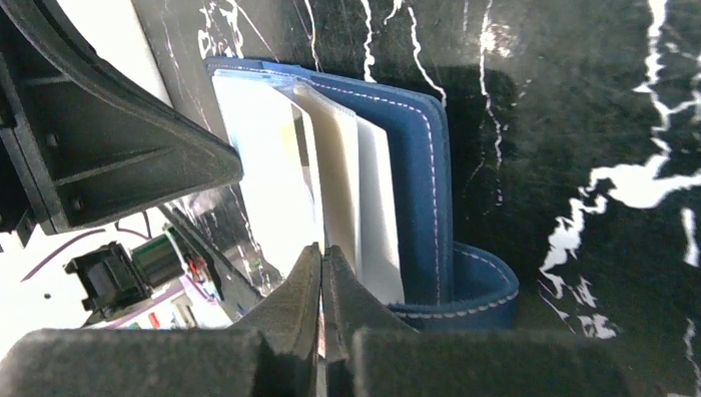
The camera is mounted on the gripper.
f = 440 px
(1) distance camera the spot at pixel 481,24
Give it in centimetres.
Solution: ~9.2 cm
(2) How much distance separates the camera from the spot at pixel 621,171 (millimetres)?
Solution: ~84 mm
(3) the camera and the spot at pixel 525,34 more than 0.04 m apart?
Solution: yes
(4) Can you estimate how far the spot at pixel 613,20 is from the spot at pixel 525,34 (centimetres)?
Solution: ~1.6 cm
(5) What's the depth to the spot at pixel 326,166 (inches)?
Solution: ~5.0 in
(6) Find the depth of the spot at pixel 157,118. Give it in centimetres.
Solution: ~17.5 cm
